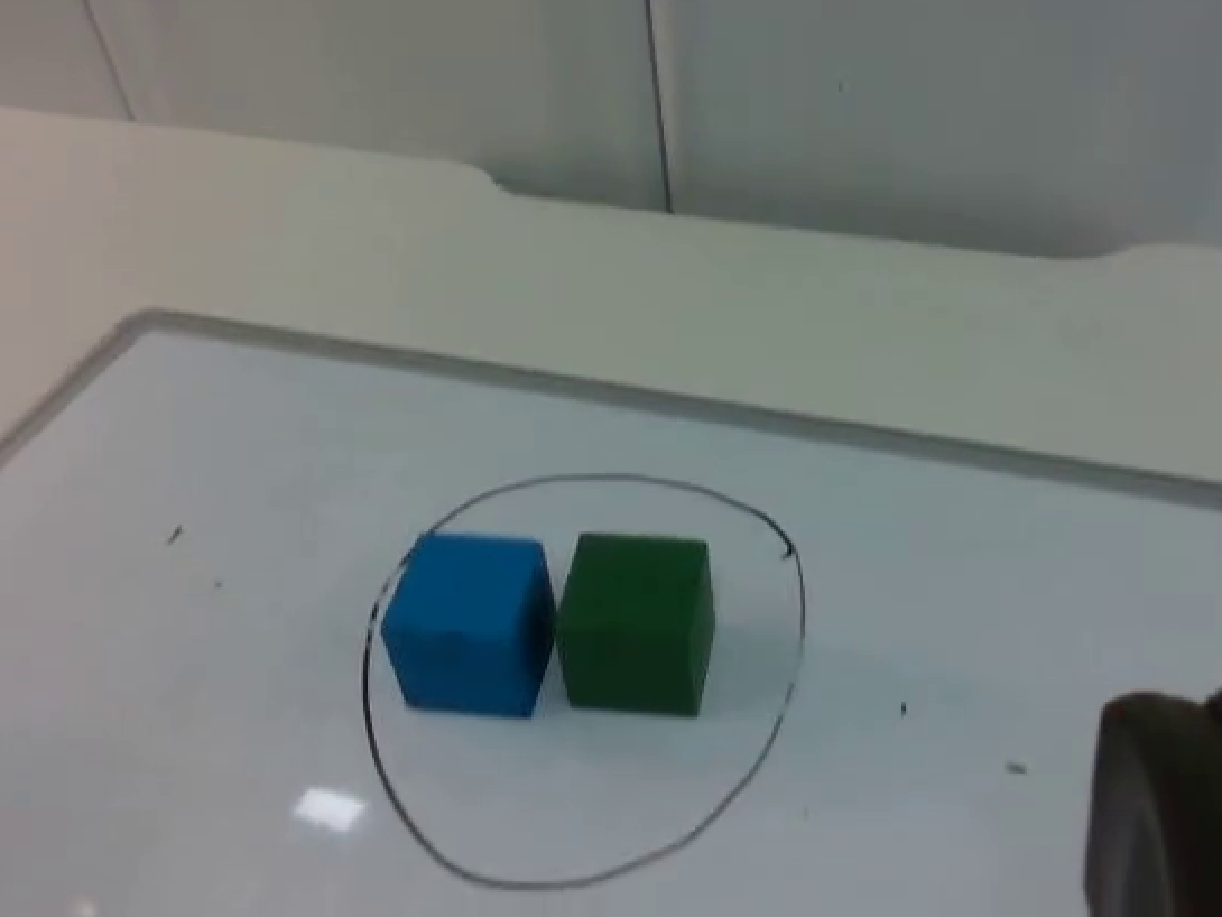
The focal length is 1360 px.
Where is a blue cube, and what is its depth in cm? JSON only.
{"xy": [469, 608], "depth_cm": 50.0}
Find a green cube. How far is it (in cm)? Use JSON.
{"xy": [635, 615], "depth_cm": 48.9}
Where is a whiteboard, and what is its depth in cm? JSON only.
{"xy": [191, 530], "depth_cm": 61.9}
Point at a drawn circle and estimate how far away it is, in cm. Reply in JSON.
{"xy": [774, 530], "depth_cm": 59.3}
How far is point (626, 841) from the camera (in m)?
0.478
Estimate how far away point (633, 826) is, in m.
0.483
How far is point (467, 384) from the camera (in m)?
0.690
